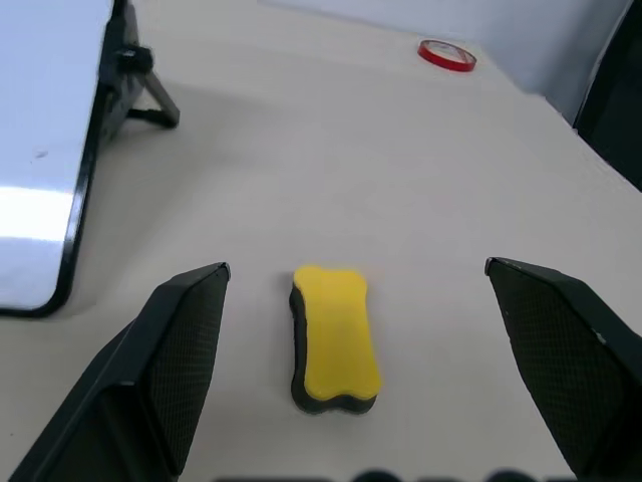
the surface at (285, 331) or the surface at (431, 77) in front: The surface at (285, 331)
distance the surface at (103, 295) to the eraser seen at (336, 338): 115 mm
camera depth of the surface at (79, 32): 195 mm
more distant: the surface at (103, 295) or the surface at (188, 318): The surface at (103, 295)
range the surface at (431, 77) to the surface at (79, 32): 412 mm
